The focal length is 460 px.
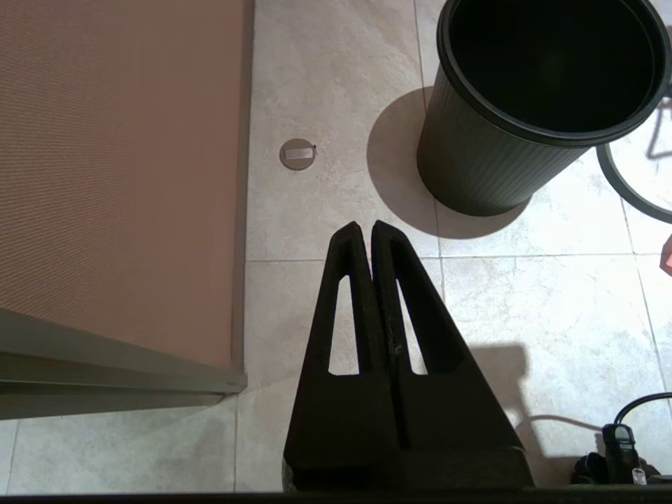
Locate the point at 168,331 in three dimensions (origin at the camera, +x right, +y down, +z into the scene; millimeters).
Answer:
(-145, 69, 387)

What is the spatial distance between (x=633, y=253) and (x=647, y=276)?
0.135ft

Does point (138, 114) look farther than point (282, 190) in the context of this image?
No

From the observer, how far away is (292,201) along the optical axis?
2.503ft

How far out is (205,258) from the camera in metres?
0.51

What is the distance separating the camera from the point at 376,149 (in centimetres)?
80.7

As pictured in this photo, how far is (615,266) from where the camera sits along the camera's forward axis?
0.73 meters

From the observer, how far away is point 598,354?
67.7cm

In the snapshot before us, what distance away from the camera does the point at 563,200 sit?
77.2 cm

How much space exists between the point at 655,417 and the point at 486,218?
1.234 ft

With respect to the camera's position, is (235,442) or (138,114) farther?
(235,442)

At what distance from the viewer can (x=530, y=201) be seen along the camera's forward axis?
2.536 ft

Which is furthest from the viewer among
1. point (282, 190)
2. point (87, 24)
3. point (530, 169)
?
point (282, 190)

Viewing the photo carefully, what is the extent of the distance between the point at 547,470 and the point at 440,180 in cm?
44.0

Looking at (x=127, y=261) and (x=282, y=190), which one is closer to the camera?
(x=127, y=261)

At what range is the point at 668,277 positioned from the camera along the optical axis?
0.72 meters

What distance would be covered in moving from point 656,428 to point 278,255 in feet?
1.99

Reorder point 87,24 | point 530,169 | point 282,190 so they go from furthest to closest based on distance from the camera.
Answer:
point 282,190, point 530,169, point 87,24

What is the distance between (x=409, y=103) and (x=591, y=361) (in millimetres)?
529

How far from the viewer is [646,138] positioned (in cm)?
82.3

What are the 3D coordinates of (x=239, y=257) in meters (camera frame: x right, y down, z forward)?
(-0.147, 0.008, 0.692)

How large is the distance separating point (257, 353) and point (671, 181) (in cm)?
75.7

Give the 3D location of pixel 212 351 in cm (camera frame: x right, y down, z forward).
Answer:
(-14.2, 11.4, 51.7)
